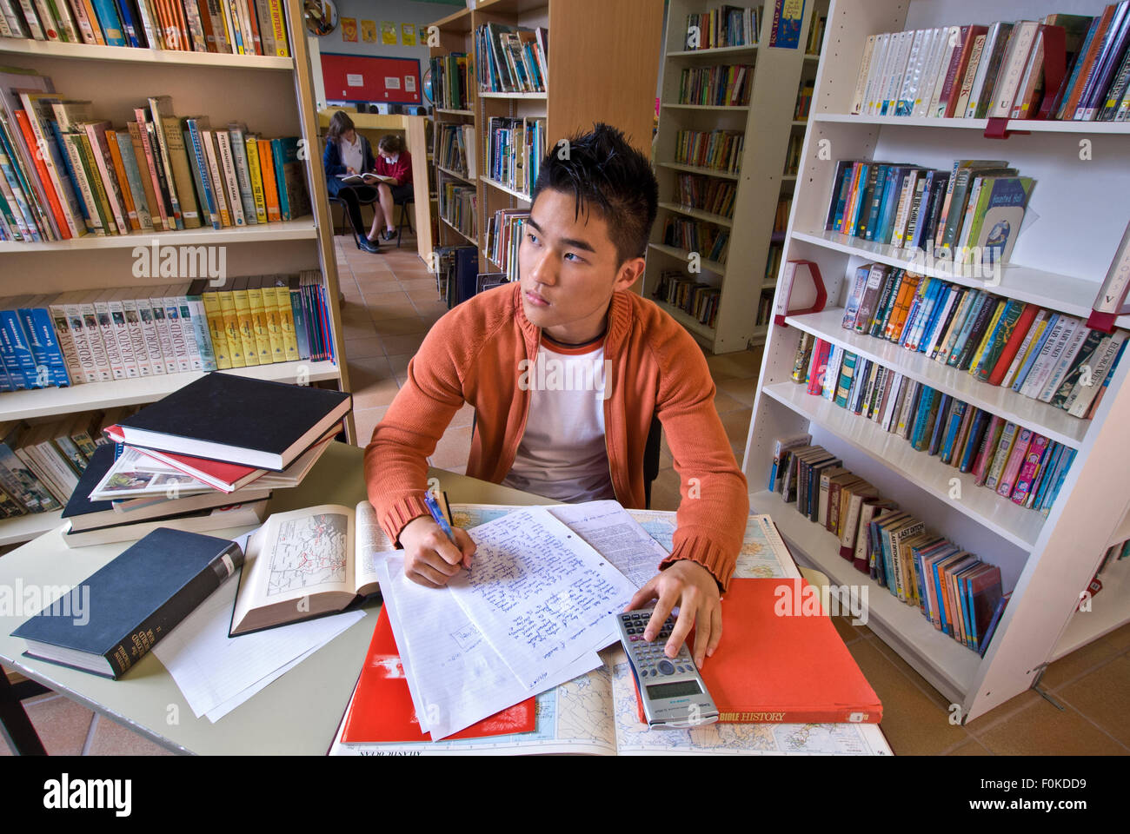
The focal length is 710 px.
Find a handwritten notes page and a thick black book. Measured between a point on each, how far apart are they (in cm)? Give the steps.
Handwritten notes page: at (451, 656), depth ≈ 79.0 cm
Thick black book: at (131, 602), depth ≈ 82.5 cm
Difference across the image ≈ 38.1 cm
Depth difference = 82.5 - 79.0 = 3.5 cm
Distance = √(difference across the image² + depth difference²) = √(38.1² + 3.5²) = 38.3 cm
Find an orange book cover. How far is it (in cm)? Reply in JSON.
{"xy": [783, 659], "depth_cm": 81.1}
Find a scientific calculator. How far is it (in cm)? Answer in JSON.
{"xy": [665, 676], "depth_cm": 76.3}
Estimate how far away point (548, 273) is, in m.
1.09
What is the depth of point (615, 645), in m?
0.83
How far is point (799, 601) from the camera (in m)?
0.92
